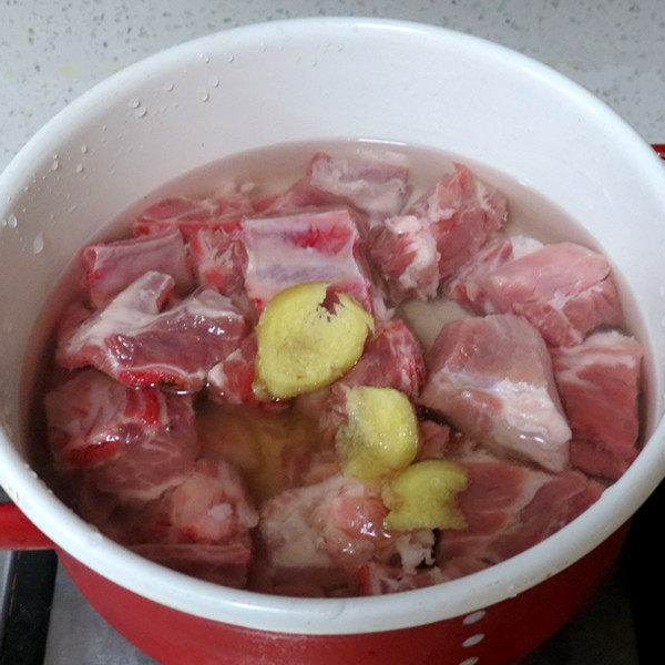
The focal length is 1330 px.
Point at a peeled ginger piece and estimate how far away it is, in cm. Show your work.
Pixel: (308, 338)
Opposite edges: (259, 380), (354, 298)
Size in pixels = √((354 − 259)² + (380 − 298)²) = 125 px
Physical size ≈ 4.2 cm
Depth = focal length × physical size / size in pixels = 1330 × 4.2 / 125 = 44.7 cm
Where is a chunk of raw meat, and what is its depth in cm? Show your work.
Pixel: (156, 336)
Opposite edges: (57, 349), (245, 327)
Size in pixels = √((245 − 57)² + (349 − 327)²) = 189 px
Physical size ≈ 6.5 cm
Depth = focal length × physical size / size in pixels = 1330 × 6.5 / 189 = 45.7 cm
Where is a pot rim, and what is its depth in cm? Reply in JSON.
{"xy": [329, 610], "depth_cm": 33.7}
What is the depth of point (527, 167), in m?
0.498
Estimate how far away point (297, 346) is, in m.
0.449
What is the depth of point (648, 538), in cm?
44.3
